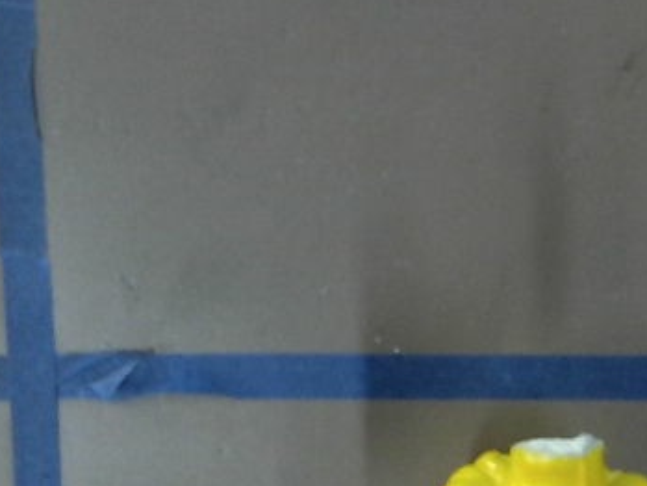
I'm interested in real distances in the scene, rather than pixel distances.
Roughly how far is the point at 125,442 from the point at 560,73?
0.391ft

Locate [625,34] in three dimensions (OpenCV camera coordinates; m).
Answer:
(0.061, -0.042, 0.169)

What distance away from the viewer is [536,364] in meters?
0.178

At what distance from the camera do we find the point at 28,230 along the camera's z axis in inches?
7.25

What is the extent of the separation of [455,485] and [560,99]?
0.080m

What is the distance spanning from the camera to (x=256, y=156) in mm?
178

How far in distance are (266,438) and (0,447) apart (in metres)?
0.056

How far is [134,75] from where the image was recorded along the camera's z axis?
17.9cm

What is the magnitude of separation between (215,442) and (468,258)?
6.6 centimetres

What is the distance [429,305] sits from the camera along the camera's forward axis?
0.586ft

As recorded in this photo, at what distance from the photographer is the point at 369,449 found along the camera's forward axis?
183 millimetres

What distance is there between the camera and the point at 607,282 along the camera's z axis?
17.5 cm

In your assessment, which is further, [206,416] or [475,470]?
[206,416]

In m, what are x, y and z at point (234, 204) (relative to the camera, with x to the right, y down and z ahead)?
(-0.018, -0.008, 0.180)

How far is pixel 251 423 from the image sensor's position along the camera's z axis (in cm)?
18.5

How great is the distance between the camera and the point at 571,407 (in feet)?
0.585

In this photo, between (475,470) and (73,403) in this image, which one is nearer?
(475,470)

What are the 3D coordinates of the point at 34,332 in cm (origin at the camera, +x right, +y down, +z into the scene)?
(-6.0, 1.9, 18.7)

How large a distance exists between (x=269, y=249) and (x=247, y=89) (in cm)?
3.3
